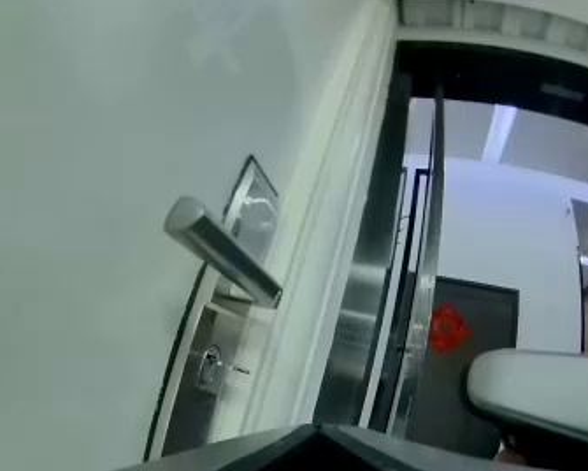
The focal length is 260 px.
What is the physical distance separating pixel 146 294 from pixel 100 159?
94mm

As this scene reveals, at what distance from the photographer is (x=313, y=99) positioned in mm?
404

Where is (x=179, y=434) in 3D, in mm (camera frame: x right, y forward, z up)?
(-100, 172, -161)

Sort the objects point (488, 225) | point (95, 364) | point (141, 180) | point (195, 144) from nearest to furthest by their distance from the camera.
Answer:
point (95, 364)
point (141, 180)
point (195, 144)
point (488, 225)

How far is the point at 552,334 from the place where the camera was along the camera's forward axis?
1.902m

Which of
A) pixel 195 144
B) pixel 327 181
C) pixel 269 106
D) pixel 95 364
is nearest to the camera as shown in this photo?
pixel 95 364

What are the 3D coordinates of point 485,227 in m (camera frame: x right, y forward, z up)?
(2.112, 2.592, 0.175)

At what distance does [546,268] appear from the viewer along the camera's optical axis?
2.228 m

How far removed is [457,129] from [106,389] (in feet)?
12.635

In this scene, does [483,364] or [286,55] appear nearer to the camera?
[483,364]

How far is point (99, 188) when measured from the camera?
0.145 metres

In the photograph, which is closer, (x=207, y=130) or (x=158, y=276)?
(x=158, y=276)

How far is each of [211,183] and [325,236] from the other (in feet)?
0.625

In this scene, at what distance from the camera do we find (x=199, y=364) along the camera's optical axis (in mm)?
200

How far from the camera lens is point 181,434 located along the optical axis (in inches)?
6.85

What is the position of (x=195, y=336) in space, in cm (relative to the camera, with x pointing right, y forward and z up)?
(-8.1, 19.8, -7.9)

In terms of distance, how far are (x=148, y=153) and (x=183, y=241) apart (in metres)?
0.085

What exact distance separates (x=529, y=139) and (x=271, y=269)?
4133 mm

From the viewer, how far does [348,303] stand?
564 mm

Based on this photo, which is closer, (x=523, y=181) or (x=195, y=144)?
(x=195, y=144)

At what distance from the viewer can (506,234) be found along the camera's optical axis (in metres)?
2.500

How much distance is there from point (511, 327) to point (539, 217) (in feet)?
4.829

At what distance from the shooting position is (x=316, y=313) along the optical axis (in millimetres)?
345
